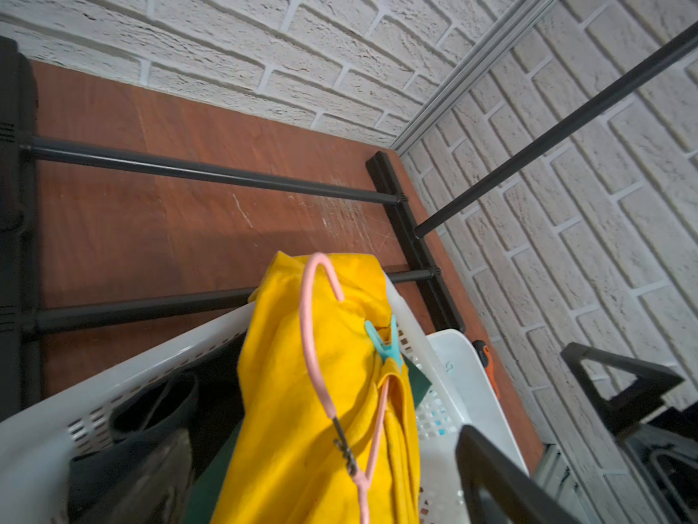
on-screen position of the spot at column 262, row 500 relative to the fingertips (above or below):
Below.
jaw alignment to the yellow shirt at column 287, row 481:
Left: 1 inch and down: 3 inches.
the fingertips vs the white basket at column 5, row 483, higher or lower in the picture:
Higher.
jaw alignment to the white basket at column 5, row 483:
Left: 6 inches and down: 2 inches.
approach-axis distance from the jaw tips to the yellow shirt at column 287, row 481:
1 inch.
